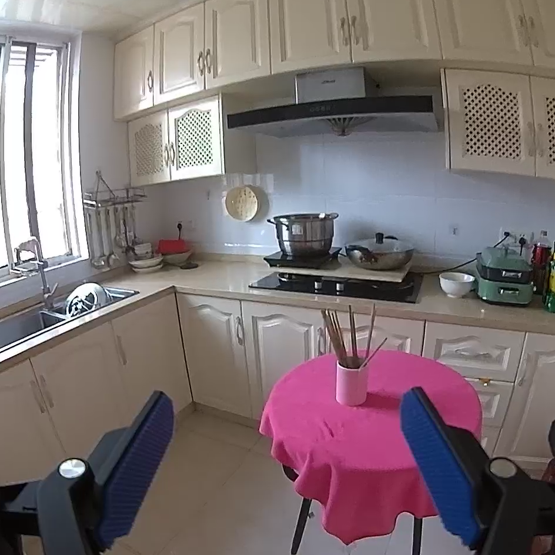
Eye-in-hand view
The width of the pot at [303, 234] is 0.27 meters.
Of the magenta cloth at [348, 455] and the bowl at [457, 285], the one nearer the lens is the magenta cloth.
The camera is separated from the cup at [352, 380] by 0.87 meters.
